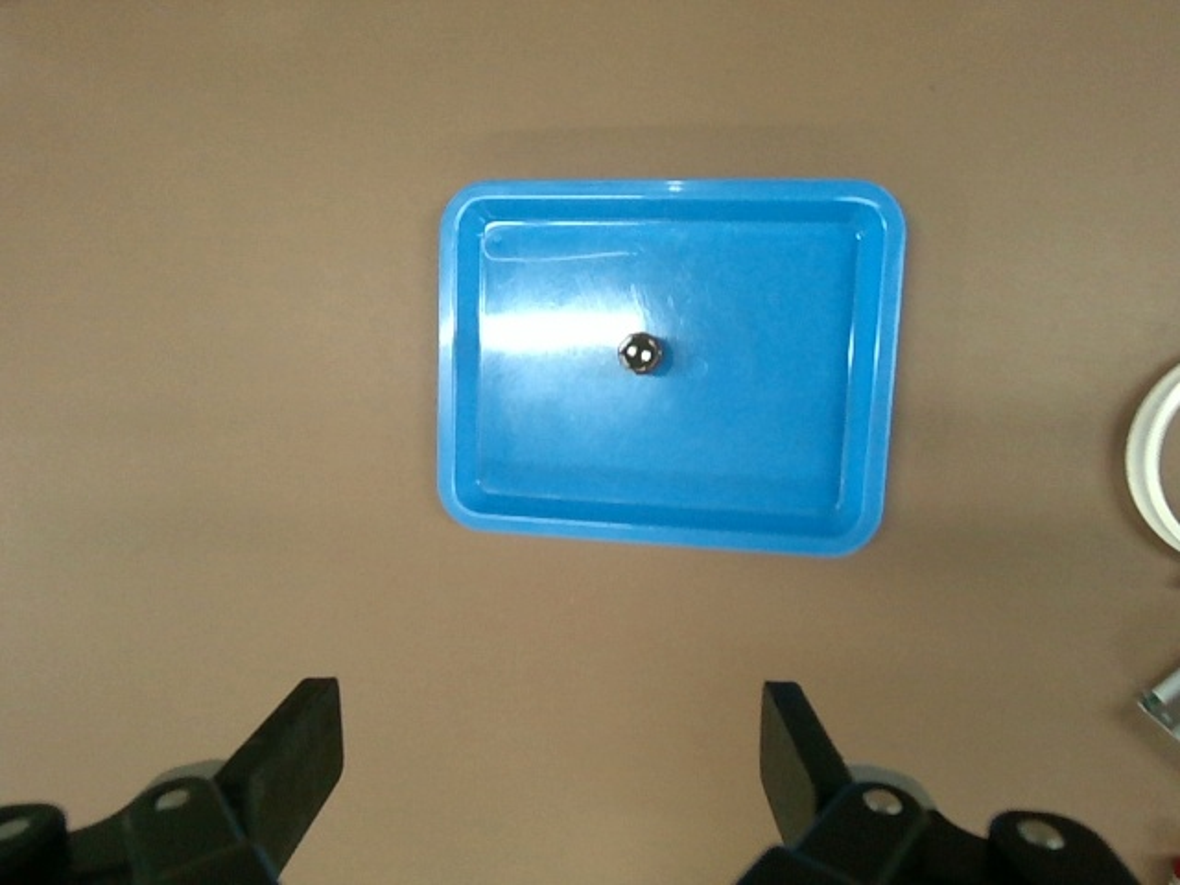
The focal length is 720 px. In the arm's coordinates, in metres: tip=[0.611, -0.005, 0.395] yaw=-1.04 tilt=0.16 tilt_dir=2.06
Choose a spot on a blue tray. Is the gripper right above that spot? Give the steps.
Blue tray: at (747, 443)
Spot straight below the gripper: (665, 487)
Error right in the picture: about 0.062 m
Error up in the picture: about 0.033 m
Picture right, in the arm's axes = (cos(yaw), sin(yaw)) = (cos(-1.04), sin(-1.04)) = (0.506, -0.862)
Picture up, in the arm's axes = (-sin(yaw), cos(yaw)) = (0.862, 0.506)
Move = error right * picture right + error up * picture up = 0.062 * (0.506, -0.862) + 0.033 * (0.862, 0.506) = (0.060, -0.037) m
Goal = tip + move = (0.611, -0.005) + (0.060, -0.037) = (0.671, -0.042) m
Length of the move = sqrt(0.060^2 + (-0.037)^2) = 0.070 m
Lined up (within 0.02 m)? 0.070 >= 0.02, so no
